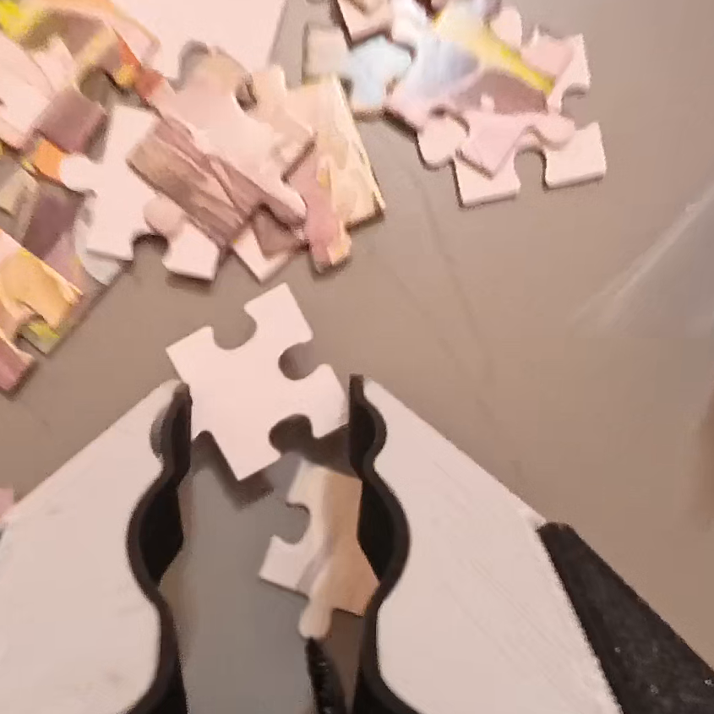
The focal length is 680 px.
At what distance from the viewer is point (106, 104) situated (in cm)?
17.1

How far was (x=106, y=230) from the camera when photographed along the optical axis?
0.541 feet

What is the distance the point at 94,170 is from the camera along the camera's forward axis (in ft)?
0.55

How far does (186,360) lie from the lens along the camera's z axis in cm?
14.9

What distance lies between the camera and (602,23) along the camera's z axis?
0.18 m

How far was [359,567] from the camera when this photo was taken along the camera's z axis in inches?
6.37

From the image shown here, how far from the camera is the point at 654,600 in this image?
0.17 meters

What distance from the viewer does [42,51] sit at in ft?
0.55
